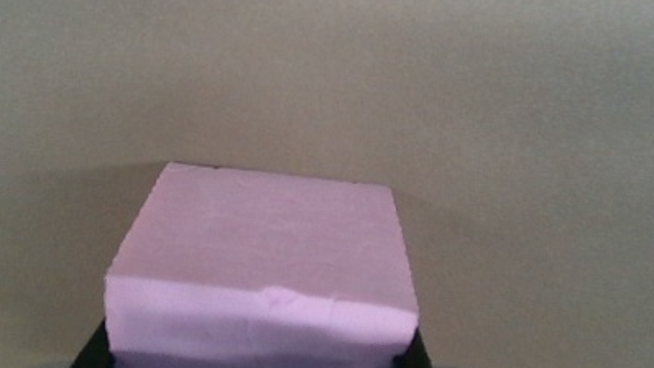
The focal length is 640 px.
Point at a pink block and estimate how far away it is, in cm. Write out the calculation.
Position in the image: (262, 308)
Endpoints: (109, 331), (413, 331)
Apparent size = 413 - 109 = 304 px
Real size: about 6.3 cm
Distance from the camera = focal length * real size / apparent size = 640 * 6.3 / 304 = 13.3 cm
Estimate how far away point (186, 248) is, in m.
0.140
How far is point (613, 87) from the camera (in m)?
0.166
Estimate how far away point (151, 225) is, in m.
0.146
